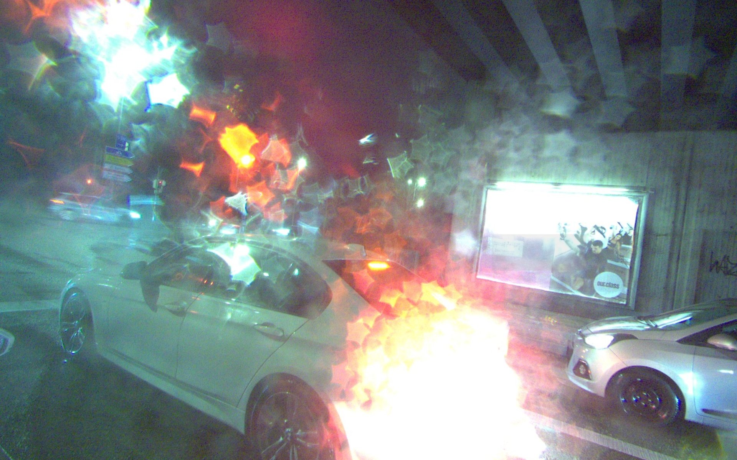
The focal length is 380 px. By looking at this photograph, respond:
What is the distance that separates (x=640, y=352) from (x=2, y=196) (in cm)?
5823

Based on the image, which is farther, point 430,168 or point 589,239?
point 430,168

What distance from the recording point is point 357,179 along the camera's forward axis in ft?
96.6

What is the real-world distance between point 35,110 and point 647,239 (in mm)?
72689

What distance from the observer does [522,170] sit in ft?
34.4

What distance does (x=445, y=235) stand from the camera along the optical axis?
14814 mm

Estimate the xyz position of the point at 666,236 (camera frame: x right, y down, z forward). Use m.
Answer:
(6.94, -0.09, 8.87)

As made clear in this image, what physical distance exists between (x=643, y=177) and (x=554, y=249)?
257cm

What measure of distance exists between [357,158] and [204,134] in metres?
51.2

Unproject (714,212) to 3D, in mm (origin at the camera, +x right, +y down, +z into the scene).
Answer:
(7694, -606, 8475)

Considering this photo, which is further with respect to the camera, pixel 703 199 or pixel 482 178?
pixel 482 178

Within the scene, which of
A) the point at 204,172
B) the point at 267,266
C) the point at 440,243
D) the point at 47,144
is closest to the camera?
the point at 267,266

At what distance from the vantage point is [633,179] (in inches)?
363

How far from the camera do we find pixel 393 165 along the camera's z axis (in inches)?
1525

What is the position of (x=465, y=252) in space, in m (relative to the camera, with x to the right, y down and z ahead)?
(2.82, 0.35, 11.15)

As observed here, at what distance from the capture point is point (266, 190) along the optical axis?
12.6 m

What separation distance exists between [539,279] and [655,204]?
122 inches

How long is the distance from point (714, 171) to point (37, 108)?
73582 millimetres

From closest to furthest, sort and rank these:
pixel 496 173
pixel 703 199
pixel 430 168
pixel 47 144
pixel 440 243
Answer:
pixel 703 199, pixel 496 173, pixel 440 243, pixel 430 168, pixel 47 144

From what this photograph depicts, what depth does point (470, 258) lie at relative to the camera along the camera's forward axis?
36.3ft

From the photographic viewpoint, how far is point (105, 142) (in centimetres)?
2383

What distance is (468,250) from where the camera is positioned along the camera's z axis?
11.1 metres

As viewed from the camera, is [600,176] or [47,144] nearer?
[600,176]
